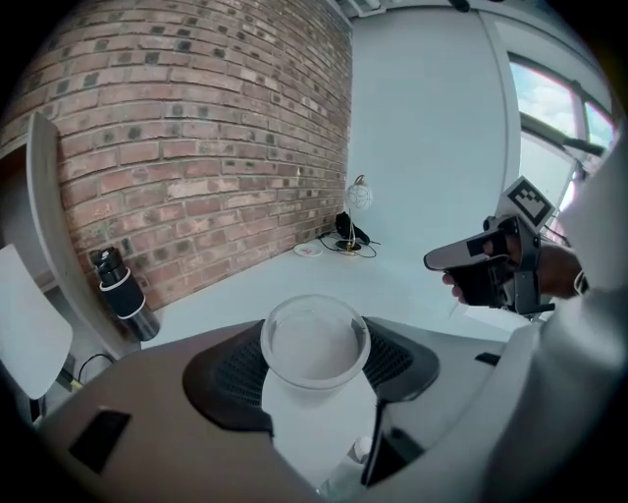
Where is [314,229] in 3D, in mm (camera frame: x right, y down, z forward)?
(2, -127, 920)

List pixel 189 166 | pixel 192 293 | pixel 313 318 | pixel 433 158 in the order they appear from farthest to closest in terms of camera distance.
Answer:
pixel 433 158 > pixel 192 293 > pixel 189 166 > pixel 313 318

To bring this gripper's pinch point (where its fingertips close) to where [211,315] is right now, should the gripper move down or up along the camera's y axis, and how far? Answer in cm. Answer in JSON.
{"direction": "down", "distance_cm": 14.3}

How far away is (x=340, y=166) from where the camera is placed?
3.107 feet

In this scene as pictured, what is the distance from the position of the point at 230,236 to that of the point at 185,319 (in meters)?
0.31

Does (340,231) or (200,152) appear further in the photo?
(340,231)

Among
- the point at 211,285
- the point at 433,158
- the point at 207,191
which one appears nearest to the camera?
the point at 207,191

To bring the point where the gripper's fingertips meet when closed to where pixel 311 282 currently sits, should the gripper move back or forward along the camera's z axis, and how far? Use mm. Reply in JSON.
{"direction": "forward", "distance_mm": 449}

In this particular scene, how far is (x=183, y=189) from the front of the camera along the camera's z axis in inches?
12.79

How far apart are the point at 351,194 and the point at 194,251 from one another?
25.48 inches

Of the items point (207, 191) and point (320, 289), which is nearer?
point (207, 191)

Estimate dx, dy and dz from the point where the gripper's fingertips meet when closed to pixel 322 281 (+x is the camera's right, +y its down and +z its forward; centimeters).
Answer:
(2.4, 7.1, 45.7)

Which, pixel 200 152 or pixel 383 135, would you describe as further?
pixel 383 135

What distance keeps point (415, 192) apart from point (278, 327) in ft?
3.55

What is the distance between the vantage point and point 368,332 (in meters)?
0.07

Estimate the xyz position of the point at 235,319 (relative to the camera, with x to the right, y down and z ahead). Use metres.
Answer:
(-0.225, 0.200, 0.370)

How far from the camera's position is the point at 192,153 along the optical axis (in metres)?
0.31

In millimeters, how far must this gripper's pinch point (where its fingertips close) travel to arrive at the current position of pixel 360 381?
279

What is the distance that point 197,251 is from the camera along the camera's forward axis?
0.41m

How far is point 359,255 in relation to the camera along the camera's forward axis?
783 millimetres

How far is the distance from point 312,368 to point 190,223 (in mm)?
506

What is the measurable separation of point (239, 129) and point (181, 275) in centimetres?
52.2

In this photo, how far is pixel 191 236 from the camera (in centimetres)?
38.7

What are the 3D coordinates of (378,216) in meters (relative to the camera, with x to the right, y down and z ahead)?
(0.459, -0.237, 1.001)

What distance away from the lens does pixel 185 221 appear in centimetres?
36.0

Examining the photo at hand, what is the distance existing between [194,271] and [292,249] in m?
0.48

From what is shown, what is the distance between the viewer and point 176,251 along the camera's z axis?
0.36m
